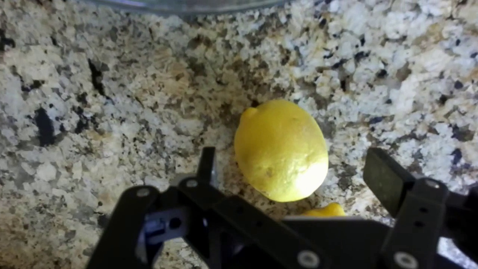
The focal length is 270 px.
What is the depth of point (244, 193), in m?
0.224
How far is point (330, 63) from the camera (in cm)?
18.9
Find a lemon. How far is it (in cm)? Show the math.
Location: (279, 141)
Edge pixels: (264, 103), (297, 200)
Span in the image = √((297 - 264)² + (200 - 103)²) = 102 px
Physical span ≈ 6.3 cm
Depth = focal length · physical span / span in the image = 270 · 6.3 / 102 = 16.7 cm
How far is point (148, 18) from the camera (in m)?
0.192
